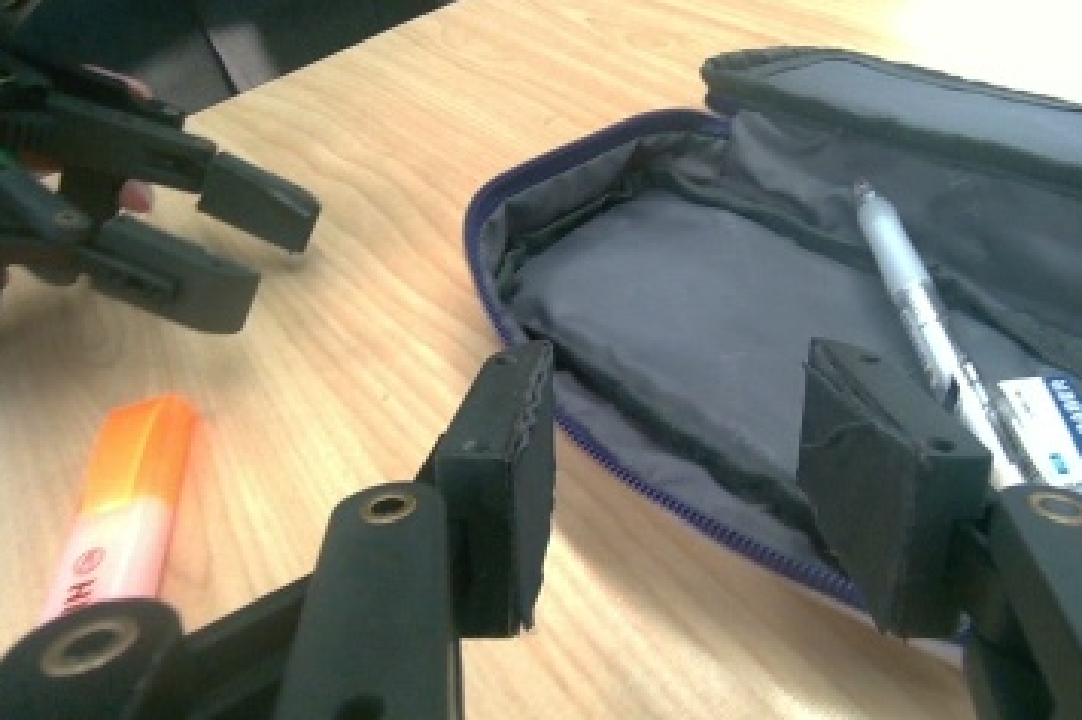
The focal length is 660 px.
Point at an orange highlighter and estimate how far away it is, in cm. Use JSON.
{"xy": [113, 554], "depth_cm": 17.3}
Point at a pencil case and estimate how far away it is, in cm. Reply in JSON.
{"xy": [667, 250], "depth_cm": 23.1}
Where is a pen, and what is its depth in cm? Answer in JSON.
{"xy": [958, 390], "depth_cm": 16.8}
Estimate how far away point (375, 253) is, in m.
0.267
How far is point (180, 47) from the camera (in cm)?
92.7
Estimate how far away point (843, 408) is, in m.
0.086
